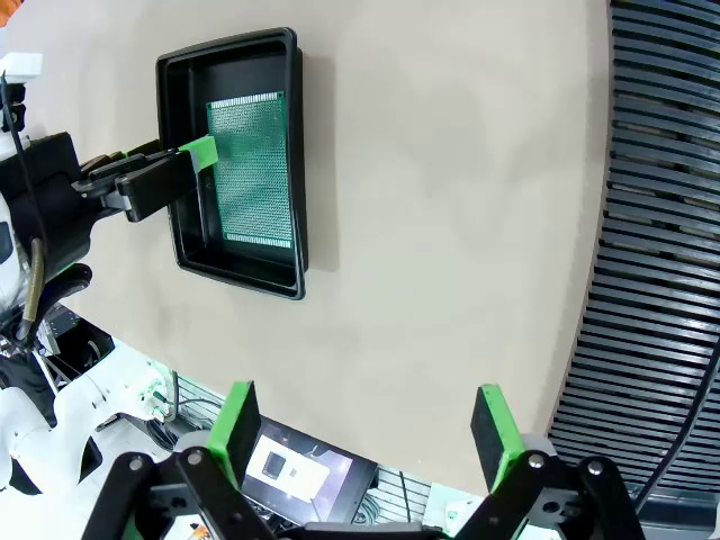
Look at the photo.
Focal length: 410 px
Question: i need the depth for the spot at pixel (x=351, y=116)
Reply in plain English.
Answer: The estimated depth of the spot at pixel (x=351, y=116) from the camera is 24.7 centimetres.

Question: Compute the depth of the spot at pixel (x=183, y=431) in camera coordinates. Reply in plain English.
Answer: From the viewpoint of this photo, the spot at pixel (x=183, y=431) is 82.5 centimetres away.

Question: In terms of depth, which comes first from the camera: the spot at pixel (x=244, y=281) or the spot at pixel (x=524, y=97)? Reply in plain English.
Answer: Between the spot at pixel (x=244, y=281) and the spot at pixel (x=524, y=97), the one closer to the camera is the spot at pixel (x=524, y=97).

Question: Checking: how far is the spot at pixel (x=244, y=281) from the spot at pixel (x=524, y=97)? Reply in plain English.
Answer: The 3D distance between the spot at pixel (x=244, y=281) and the spot at pixel (x=524, y=97) comes to 24.1 centimetres.

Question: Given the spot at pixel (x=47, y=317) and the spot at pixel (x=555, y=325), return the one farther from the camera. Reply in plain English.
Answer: Comparing the spot at pixel (x=555, y=325) and the spot at pixel (x=47, y=317), the more distant object is the spot at pixel (x=47, y=317).

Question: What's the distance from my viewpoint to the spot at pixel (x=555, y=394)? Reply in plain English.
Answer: From the viewpoint of this photo, the spot at pixel (x=555, y=394) is 26.0 centimetres away.

